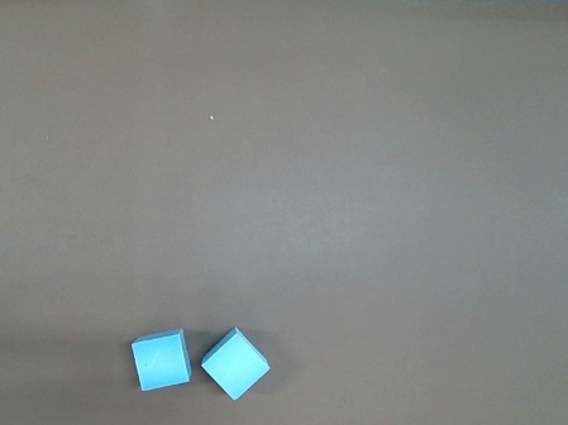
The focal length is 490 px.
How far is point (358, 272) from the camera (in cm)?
64.8
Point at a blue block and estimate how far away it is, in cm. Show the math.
Location: (233, 363)
Endpoints: (216, 344), (253, 383)
Apparent size = √((253 − 216)² + (383 − 344)²) = 54 px
True size ≈ 6.7 cm
Depth = focal length × true size ÷ apparent size = 490 × 6.7 ÷ 54 = 60.8 cm
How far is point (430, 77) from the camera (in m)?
0.640
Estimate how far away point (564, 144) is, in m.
0.642
